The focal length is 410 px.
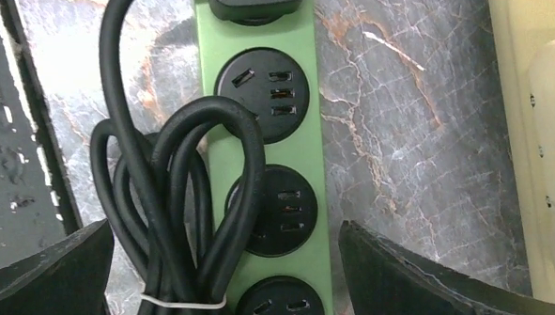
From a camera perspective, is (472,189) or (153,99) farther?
(472,189)

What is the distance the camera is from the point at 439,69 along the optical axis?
20.3 centimetres

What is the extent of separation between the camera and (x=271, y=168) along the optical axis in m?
0.157

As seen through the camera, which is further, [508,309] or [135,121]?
[135,121]

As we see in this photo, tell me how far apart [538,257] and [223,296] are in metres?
0.114

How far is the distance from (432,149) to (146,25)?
0.473ft

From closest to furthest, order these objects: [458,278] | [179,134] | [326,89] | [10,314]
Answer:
[10,314] < [458,278] < [179,134] < [326,89]

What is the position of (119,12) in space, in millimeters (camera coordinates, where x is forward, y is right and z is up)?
(132, -53, 48)

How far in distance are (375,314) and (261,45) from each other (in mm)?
102

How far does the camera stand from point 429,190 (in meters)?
0.204

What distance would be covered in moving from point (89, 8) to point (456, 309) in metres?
0.176

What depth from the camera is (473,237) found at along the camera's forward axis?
210mm

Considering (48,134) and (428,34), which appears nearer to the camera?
(48,134)

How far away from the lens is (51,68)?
0.169 meters

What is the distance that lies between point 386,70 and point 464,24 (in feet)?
0.142

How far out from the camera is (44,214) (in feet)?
0.556

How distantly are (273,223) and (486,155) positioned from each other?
0.385 ft

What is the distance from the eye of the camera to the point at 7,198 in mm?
166

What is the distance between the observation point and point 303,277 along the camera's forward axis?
0.537ft

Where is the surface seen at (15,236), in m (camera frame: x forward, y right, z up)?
(0.167, -0.117, -0.035)

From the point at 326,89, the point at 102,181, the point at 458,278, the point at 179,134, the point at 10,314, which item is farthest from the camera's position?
the point at 326,89

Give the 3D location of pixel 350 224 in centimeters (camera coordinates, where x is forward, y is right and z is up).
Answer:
(14.5, 2.5, -2.4)

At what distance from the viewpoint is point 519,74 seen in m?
0.154
